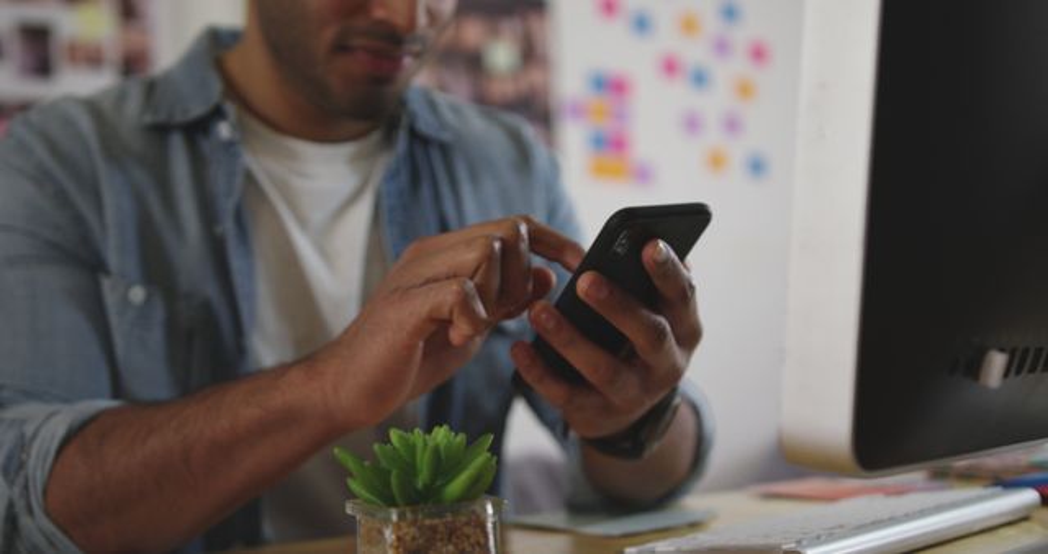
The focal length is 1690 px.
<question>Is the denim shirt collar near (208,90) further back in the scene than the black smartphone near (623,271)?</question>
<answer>yes</answer>
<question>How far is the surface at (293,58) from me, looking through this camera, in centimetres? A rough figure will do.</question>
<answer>152 cm</answer>
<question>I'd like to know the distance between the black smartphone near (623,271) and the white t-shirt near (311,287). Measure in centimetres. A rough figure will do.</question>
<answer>51 cm</answer>
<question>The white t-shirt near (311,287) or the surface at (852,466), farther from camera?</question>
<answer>the white t-shirt near (311,287)</answer>
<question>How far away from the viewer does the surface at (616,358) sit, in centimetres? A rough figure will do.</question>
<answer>120 cm</answer>
